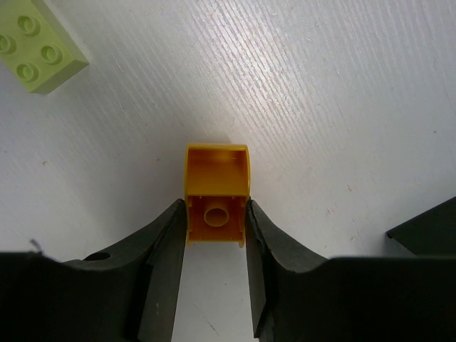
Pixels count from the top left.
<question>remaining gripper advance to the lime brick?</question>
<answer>Approx. 2.2 inches.</answer>
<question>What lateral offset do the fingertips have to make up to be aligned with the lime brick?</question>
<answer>Around 3.6 inches left.</answer>
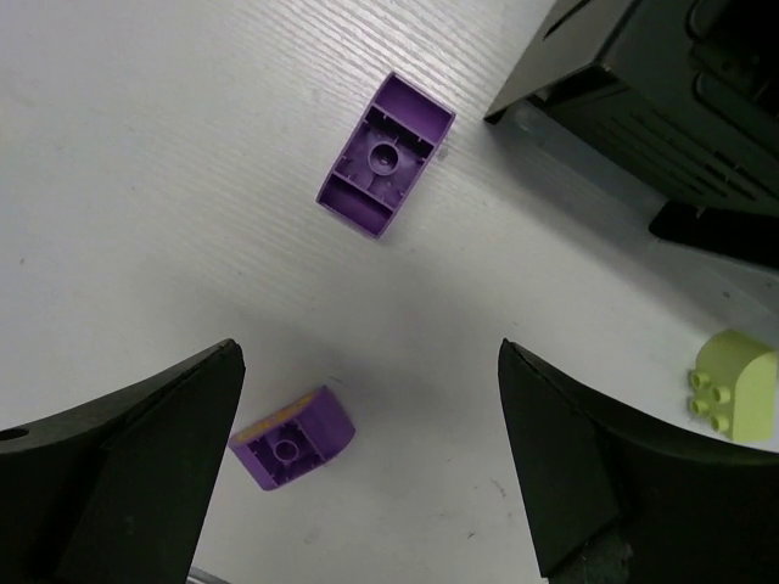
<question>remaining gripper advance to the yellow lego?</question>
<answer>Approx. 1.4 inches.</answer>
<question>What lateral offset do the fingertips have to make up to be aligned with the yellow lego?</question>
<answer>Around 6.8 inches right.</answer>
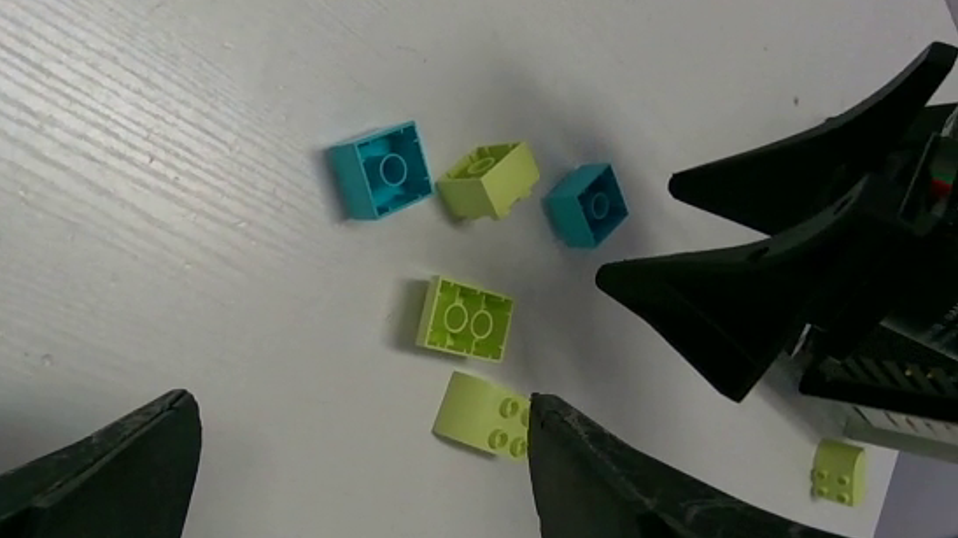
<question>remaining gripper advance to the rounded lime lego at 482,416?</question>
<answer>Approx. 3.8 inches.</answer>
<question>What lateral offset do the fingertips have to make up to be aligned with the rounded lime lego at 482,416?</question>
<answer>Around 2.0 inches right.</answer>
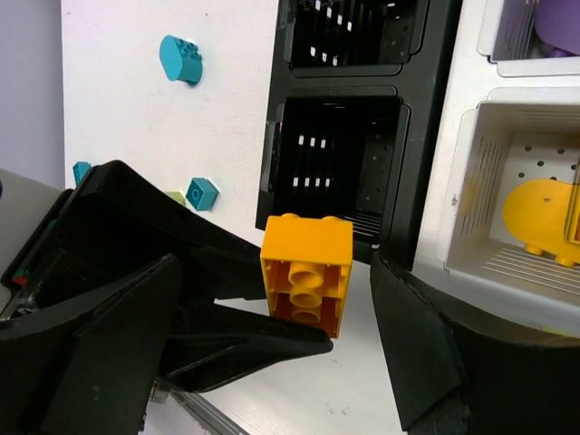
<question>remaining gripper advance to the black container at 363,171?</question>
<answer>Approx. 5.7 inches.</answer>
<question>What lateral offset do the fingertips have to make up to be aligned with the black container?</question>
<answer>Around 2.7 inches right.</answer>
